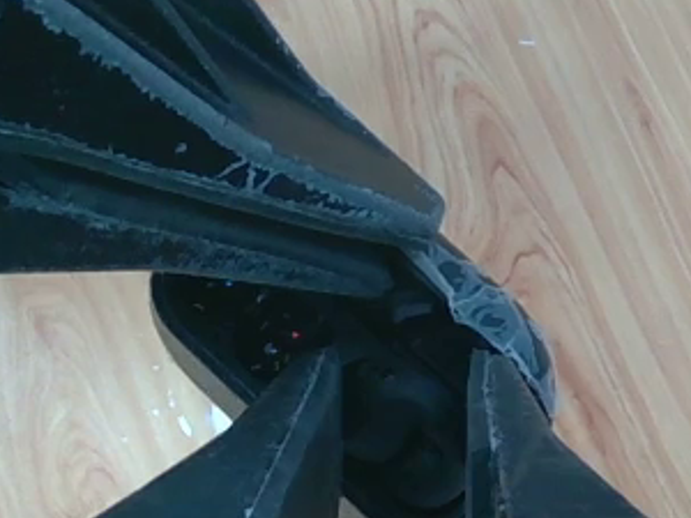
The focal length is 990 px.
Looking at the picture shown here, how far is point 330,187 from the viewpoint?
0.423ft

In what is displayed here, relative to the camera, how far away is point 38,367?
16.46 inches

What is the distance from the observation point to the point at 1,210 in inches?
4.29

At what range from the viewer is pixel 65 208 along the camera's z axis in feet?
0.370

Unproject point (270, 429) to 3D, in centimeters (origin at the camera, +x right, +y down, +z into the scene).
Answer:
(-0.8, 1.9, 11.1)

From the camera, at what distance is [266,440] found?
107 mm

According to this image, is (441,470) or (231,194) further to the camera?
(441,470)

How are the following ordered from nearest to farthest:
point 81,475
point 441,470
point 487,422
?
point 487,422 < point 441,470 < point 81,475

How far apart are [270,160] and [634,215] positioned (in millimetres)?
325

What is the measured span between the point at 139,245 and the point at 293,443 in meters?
0.032

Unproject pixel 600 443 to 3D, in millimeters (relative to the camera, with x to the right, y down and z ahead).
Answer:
(106, 76, 402)

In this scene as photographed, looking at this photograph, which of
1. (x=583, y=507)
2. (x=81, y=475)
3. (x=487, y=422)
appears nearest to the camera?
(x=583, y=507)

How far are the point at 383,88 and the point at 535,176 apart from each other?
0.076 meters

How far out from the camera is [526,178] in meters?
0.422

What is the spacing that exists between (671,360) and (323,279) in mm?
304

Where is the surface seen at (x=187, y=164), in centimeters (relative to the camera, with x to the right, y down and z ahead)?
(-1.8, -1.1, 11.5)

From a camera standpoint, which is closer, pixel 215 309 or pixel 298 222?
pixel 298 222

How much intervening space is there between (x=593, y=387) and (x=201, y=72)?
1.028ft

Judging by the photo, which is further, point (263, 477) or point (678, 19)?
point (678, 19)

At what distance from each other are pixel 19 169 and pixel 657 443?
1.130 ft

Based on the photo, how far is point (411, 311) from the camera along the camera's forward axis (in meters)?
0.148

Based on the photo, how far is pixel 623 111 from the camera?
1.395 ft

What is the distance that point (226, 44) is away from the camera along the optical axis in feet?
0.472
